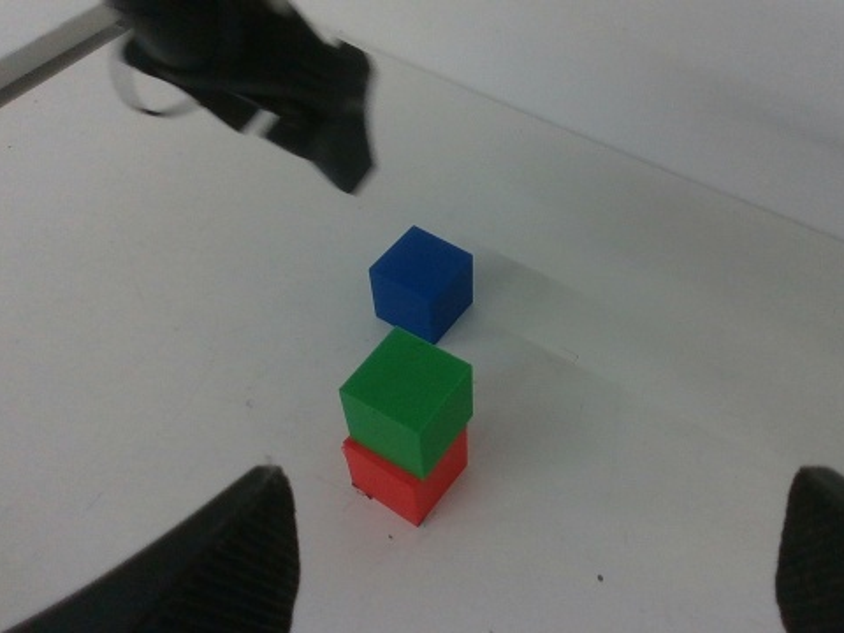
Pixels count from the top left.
Question: To pick up the green cube @ <408, 389>, how wide is it across (inches)? Return JSON.
Answer: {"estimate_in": 2.5}

Question: Which of the two, the blue cube @ <422, 269> or the green cube @ <408, 389>, is further from the camera? Return JSON.
Answer: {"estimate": "blue cube"}

